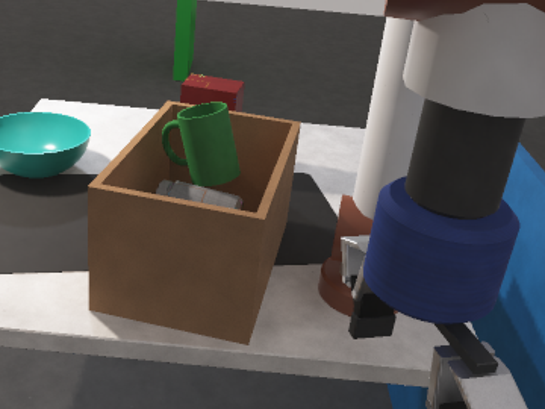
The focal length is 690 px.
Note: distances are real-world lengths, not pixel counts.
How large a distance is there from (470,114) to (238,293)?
1.711ft

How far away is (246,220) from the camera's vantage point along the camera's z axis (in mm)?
737

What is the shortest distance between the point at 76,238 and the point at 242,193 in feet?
0.845

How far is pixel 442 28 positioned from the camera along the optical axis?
277mm

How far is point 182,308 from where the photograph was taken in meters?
0.805

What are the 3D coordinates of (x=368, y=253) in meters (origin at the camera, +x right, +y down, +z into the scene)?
(0.047, 0.024, 0.347)

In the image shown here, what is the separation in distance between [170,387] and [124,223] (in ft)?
3.103

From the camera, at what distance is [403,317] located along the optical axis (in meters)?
0.903

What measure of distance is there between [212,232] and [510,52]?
51.5 centimetres

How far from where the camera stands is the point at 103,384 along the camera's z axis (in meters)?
1.594

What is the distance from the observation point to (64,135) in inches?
46.97

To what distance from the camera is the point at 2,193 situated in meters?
1.056

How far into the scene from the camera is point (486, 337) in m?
1.147

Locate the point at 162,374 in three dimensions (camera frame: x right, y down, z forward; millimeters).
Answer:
(-264, 408, 1647)

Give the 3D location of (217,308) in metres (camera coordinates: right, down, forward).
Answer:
(-0.064, 0.120, 0.796)

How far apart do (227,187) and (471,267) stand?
0.756 metres

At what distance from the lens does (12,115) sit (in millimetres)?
1165
